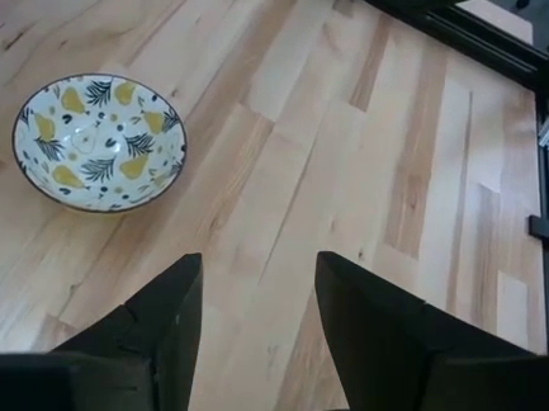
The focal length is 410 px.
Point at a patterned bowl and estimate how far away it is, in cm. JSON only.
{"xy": [98, 133], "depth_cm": 34.3}
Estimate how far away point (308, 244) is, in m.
0.365
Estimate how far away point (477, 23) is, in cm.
60.6
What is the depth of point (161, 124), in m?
0.331
